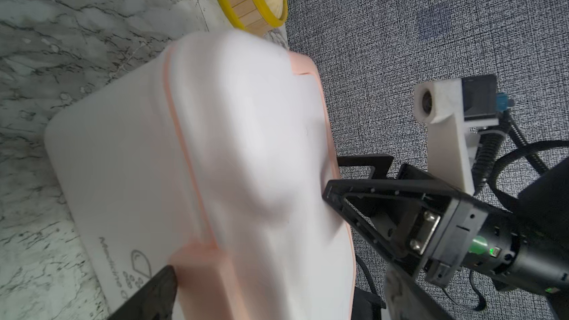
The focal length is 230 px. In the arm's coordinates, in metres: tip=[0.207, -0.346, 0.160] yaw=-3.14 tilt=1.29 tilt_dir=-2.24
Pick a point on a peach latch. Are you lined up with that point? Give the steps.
Peach latch: at (201, 267)
Where the gripper would land if it went straight down: (128, 267)
Gap right in the picture ≈ -0.020 m (measured parallel to the ground, though from here the point appears right of the landing spot)
Gap up in the picture ≈ 0.004 m
Picture right, in the arm's axes = (cos(yaw), sin(yaw)) = (cos(-3.14), sin(-3.14)) = (-1.000, -0.002)
Picture up, in the arm's axes = (-sin(yaw), cos(yaw)) = (0.002, -1.000)
Move = gap right × picture right + gap up × picture up = -0.020 × (-1.000, -0.002) + 0.004 × (0.002, -1.000) = (0.020, -0.004) m
New position = tip + move = (0.207, -0.346) + (0.020, -0.004) = (0.227, -0.350) m
Length of the move = √(0.020² + (-0.004)²) = 0.02040 m
Lined up (within 0.02 m)? 0.02040 ≥ 0.02, so no
